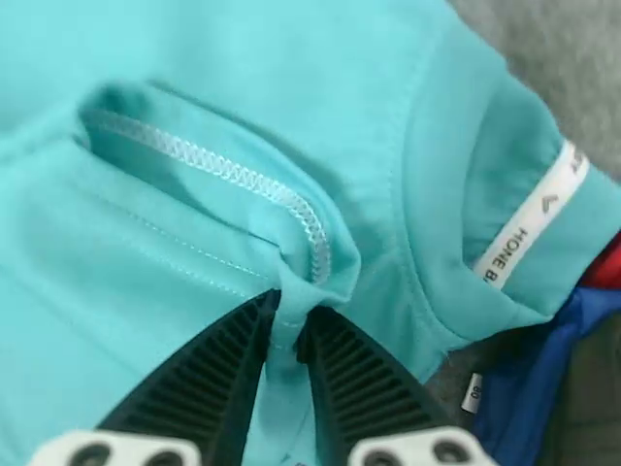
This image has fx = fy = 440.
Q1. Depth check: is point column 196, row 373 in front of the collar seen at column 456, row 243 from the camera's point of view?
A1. yes

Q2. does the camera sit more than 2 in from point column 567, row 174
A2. yes

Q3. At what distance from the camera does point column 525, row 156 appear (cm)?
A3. roughly 12.9 cm

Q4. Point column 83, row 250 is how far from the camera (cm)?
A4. roughly 12.5 cm

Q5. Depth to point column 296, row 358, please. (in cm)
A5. roughly 12.5 cm

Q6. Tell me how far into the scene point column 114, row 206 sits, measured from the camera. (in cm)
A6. roughly 12.5 cm

